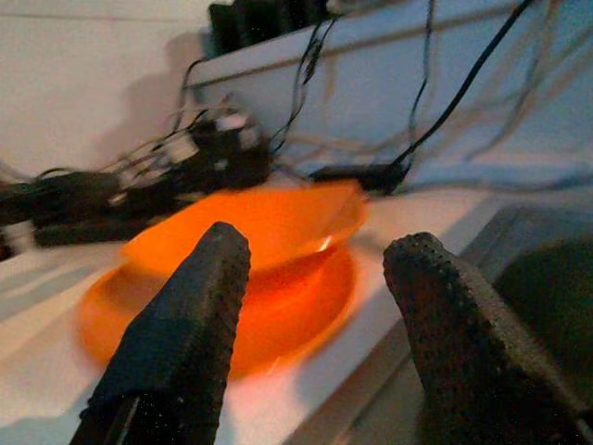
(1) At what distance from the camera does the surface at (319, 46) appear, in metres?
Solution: Roughly 0.533 m
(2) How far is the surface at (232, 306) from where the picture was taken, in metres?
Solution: Roughly 0.080 m
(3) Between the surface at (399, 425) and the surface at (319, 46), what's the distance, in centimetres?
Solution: Roughly 49.7 cm
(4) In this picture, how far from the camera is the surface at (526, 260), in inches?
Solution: Roughly 12.2 in
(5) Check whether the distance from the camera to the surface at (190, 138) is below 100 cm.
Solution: Yes
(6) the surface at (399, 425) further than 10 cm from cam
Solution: Yes
